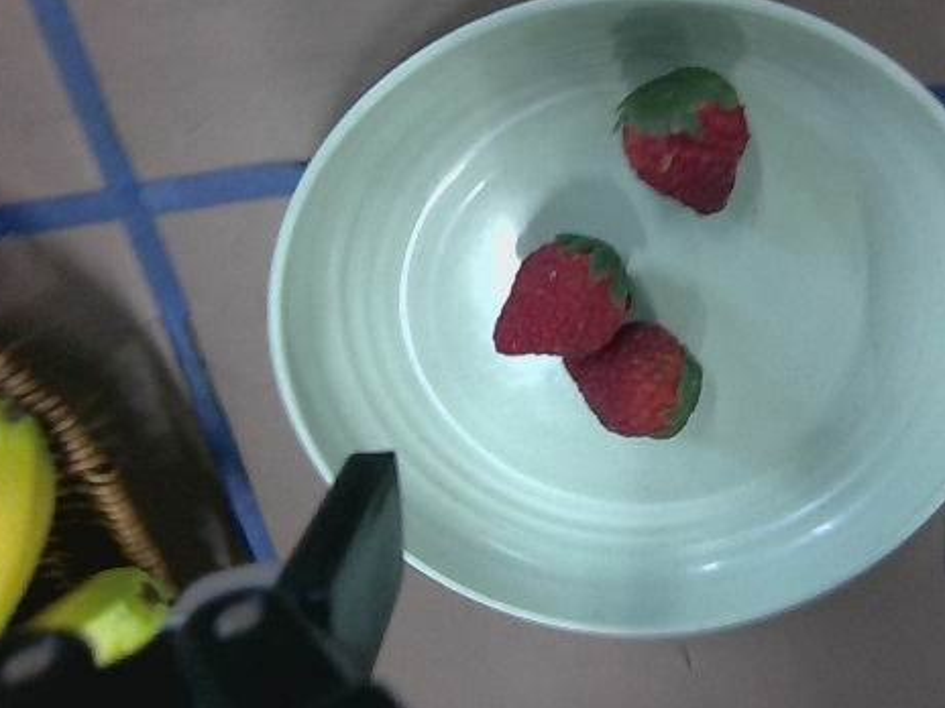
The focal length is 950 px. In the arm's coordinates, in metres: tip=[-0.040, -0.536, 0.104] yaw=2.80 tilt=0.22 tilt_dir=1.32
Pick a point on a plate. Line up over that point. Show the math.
Plate: pixel (844, 304)
Spot straight below the gripper: (645, 227)
Error right in the image: about 0.055 m
Error up in the image: about -0.024 m
Image right, in the arm's axes = (cos(yaw), sin(yaw)) = (cos(2.80), sin(2.80)) = (-0.942, 0.335)
Image up, in the arm's axes = (-sin(yaw), cos(yaw)) = (-0.335, -0.942)
Move = error right * image right + error up * image up = 0.055 * (-0.942, 0.335) + (-0.024) * (-0.335, -0.942) = (-0.044, 0.041) m
Target = tip + move = (-0.040, -0.536) + (-0.044, 0.041) = (-0.084, -0.495) m
Length of the move = sqrt((-0.044)^2 + 0.041^2) = 0.060 m
Lined up to begin with (within 0.02 m)? 0.060 >= 0.02, so no
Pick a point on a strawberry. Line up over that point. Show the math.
Strawberry: pixel (681, 123)
Spot straight below the gripper: (645, 227)
Error right in the image: about 0.009 m
Error up in the image: about 0.033 m
Image right, in the arm's axes = (cos(yaw), sin(yaw)) = (cos(2.80), sin(2.80)) = (-0.942, 0.335)
Image up, in the arm's axes = (-sin(yaw), cos(yaw)) = (-0.335, -0.942)
Move = error right * image right + error up * image up = 0.009 * (-0.942, 0.335) + 0.033 * (-0.335, -0.942) = (-0.020, -0.028) m
Target = tip + move = (-0.040, -0.536) + (-0.020, -0.028) = (-0.060, -0.564) m
Length of the move = sqrt((-0.020)^2 + (-0.028)^2) = 0.034 m
Lined up to begin with (within 0.02 m)? 0.034 >= 0.02, so no
